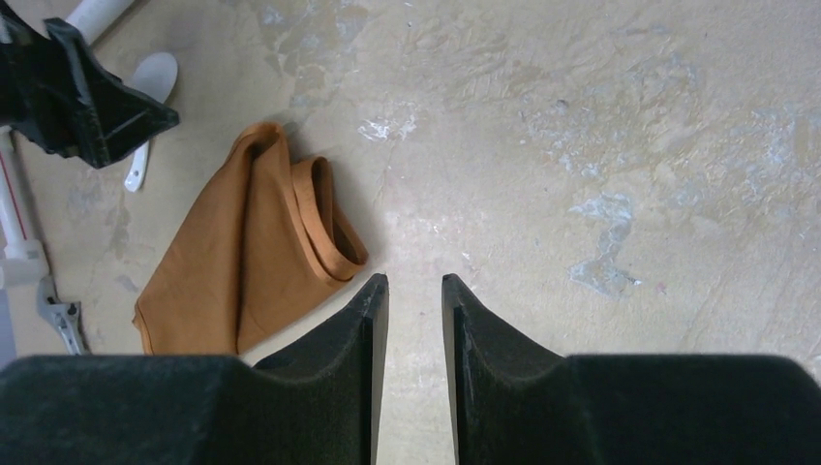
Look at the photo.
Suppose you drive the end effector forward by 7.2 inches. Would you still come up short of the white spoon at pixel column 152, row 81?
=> Yes.
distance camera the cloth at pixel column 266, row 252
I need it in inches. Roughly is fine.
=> 13
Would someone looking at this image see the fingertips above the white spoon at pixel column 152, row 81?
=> No.
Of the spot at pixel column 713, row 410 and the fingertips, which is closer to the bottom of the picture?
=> The spot at pixel column 713, row 410.
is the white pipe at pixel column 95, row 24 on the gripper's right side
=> No.
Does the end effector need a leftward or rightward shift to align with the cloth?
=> left
